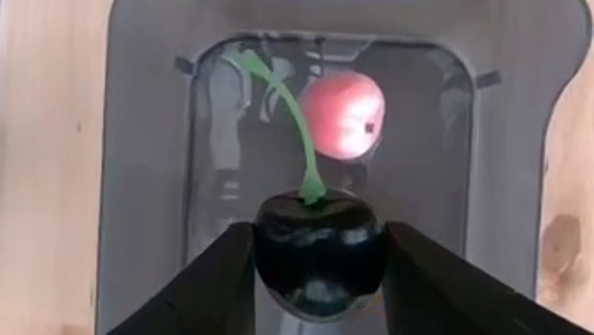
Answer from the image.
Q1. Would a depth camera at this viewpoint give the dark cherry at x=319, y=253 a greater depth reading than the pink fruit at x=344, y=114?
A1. no

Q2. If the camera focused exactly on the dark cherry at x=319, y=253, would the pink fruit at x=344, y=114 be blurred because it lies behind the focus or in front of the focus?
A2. behind the focus

